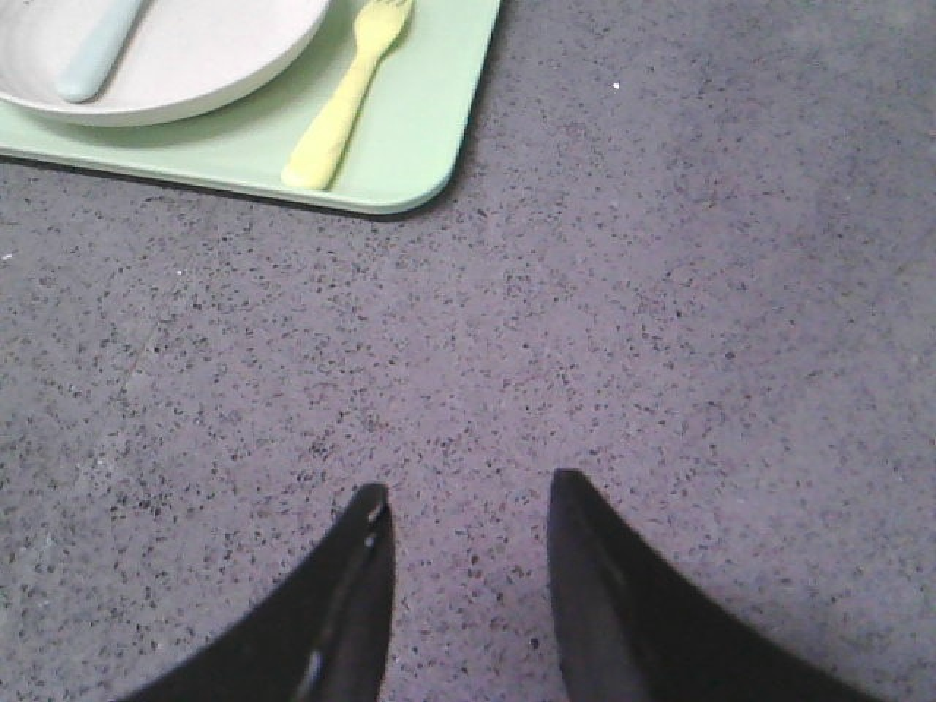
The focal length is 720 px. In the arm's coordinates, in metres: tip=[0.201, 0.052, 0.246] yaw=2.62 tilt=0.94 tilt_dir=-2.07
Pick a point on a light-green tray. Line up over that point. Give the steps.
Light-green tray: pixel (236, 146)
Going straight down, the gripper lands at: (498, 668)
Offset right in the picture ≈ -0.118 m
Offset up in the picture ≈ 0.231 m
Picture right, in the arm's axes = (cos(yaw), sin(yaw)) = (cos(2.62), sin(2.62)) = (-0.867, 0.498)
Picture up, in the arm's axes = (-sin(yaw), cos(yaw)) = (-0.498, -0.867)
Move = offset right × picture right + offset up × picture up = -0.118 × (-0.867, 0.498) + 0.231 × (-0.498, -0.867) = (-0.013, -0.259) m
Target = tip + move = (0.201, 0.052) + (-0.013, -0.259) = (0.188, -0.207) m
Distance to move = √((-0.013)² + (-0.259)²) = 0.259 m
Lined up to begin with (within 0.02 m)? 0.259 ≥ 0.02, so no
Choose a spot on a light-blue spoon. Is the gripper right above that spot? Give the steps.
Light-blue spoon: pixel (89, 69)
Going straight down, the gripper lands at: (498, 668)
Offset right in the picture ≈ -0.195 m
Offset up in the picture ≈ 0.275 m
Picture right, in the arm's axes = (cos(yaw), sin(yaw)) = (cos(2.62), sin(2.62)) = (-0.867, 0.498)
Picture up, in the arm's axes = (-sin(yaw), cos(yaw)) = (-0.498, -0.867)
Move = offset right × picture right + offset up × picture up = -0.195 × (-0.867, 0.498) + 0.275 × (-0.498, -0.867) = (0.032, -0.336) m
Target = tip + move = (0.201, 0.052) + (0.032, -0.336) = (0.233, -0.284) m
Distance to move = √(0.032² + (-0.336)²) = 0.338 m
Lined up (within 0.02 m)? 0.338 ≥ 0.02, so no
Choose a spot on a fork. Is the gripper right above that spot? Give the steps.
Fork: pixel (307, 157)
Going straight down, the gripper lands at: (498, 668)
Offset right in the picture ≈ -0.082 m
Offset up in the picture ≈ 0.221 m
Picture right, in the arm's axes = (cos(yaw), sin(yaw)) = (cos(2.62), sin(2.62)) = (-0.867, 0.498)
Picture up, in the arm's axes = (-sin(yaw), cos(yaw)) = (-0.498, -0.867)
Move = offset right × picture right + offset up × picture up = -0.082 × (-0.867, 0.498) + 0.221 × (-0.498, -0.867) = (-0.039, -0.232) m
Target = tip + move = (0.201, 0.052) + (-0.039, -0.232) = (0.162, -0.180) m
Distance to move = √((-0.039)² + (-0.232)²) = 0.235 m
Lined up (within 0.02 m)? 0.235 ≥ 0.02, so no
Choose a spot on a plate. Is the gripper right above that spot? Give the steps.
Plate: pixel (196, 54)
Going straight down, the gripper lands at: (498, 668)
Offset right in the picture ≈ -0.149 m
Offset up in the picture ≈ 0.300 m
Picture right, in the arm's axes = (cos(yaw), sin(yaw)) = (cos(2.62), sin(2.62)) = (-0.867, 0.498)
Picture up, in the arm's axes = (-sin(yaw), cos(yaw)) = (-0.498, -0.867)
Move = offset right × picture right + offset up × picture up = -0.149 × (-0.867, 0.498) + 0.300 × (-0.498, -0.867) = (-0.020, -0.334) m
Target = tip + move = (0.201, 0.052) + (-0.020, -0.334) = (0.181, -0.282) m
Distance to move = √((-0.020)² + (-0.334)²) = 0.335 m
Lined up (within 0.02 m)? 0.335 ≥ 0.02, so no
